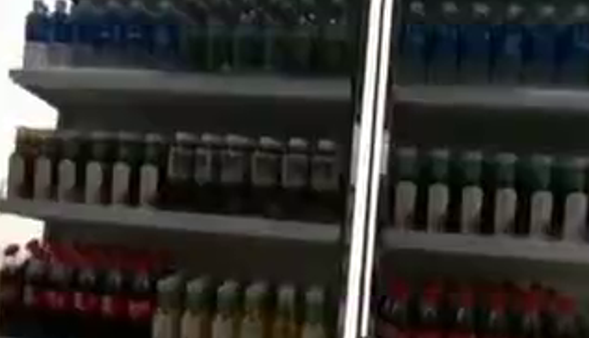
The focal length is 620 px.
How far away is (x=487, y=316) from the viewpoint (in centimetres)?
140.8

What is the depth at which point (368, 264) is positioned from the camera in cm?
129.9

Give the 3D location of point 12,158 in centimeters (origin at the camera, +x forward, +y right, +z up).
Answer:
(156.6, -75.0, 2.9)

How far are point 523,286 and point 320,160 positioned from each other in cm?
63.3

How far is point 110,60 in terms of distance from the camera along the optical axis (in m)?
1.614

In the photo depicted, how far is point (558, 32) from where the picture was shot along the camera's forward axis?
60.06 inches

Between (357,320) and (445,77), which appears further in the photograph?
(445,77)

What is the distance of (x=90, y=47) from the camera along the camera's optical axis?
5.317 ft

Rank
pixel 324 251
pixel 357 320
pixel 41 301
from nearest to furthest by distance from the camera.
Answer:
1. pixel 357 320
2. pixel 41 301
3. pixel 324 251

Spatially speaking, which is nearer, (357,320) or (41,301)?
(357,320)

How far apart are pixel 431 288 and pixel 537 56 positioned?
0.591 m

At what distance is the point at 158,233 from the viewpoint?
1.807 meters

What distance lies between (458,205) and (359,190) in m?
0.295

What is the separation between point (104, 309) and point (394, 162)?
2.583ft

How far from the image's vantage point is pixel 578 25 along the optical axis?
4.986 ft

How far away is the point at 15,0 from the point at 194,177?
1252 mm

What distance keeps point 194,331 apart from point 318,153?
523 millimetres

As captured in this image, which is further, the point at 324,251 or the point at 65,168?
the point at 324,251

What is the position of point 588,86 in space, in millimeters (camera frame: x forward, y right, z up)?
(1515, 665, 183)

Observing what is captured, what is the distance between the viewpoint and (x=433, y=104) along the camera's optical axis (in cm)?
146.7

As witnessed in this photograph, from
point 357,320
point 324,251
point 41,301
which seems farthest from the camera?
point 324,251

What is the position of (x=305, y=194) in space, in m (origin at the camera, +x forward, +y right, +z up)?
(1.505, 0.022, -0.063)

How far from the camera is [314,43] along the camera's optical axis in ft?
5.125
